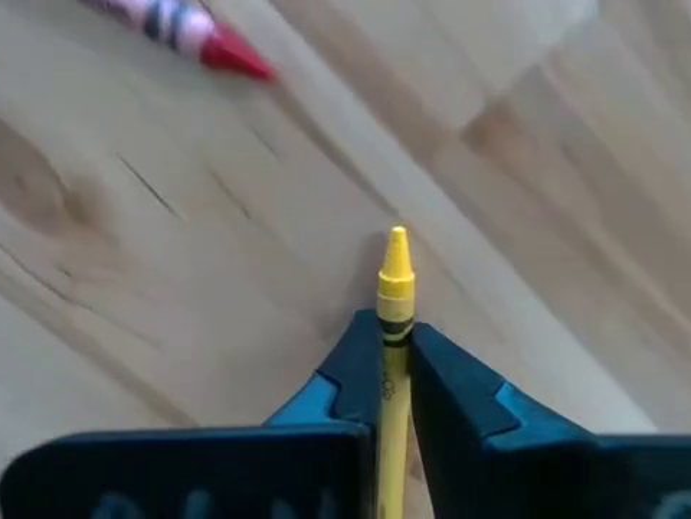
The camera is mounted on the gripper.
Q: I'd like the distance from the camera to the spot at pixel column 685, row 154. Report lengths in centimetres.
A: 8.1
Q: how far away is the spot at pixel column 385, row 154 from the yellow crayon at column 393, row 289
Report lengths in centimetres.
A: 2.6
Q: how far away is the yellow crayon at column 393, row 289 from the camera in this shot
Report lengths in centimetres.
A: 9.2
Q: What's the depth of the spot at pixel column 403, row 199 in this frame, in centimetres?
A: 8.6
Q: Work out how far the spot at pixel column 409, row 36 is from the camera's viewpoint. Report lengths in centimetres.
A: 7.5
Q: what is distance of the spot at pixel column 385, row 154 to the camera
Report lengths in centimetres.
A: 8.3
Q: i need the depth for the spot at pixel column 573, row 107
Report lengths in centimetres.
A: 7.8
Q: distance camera the spot at pixel column 474, row 264
Report lengths in centimetres.
A: 9.1
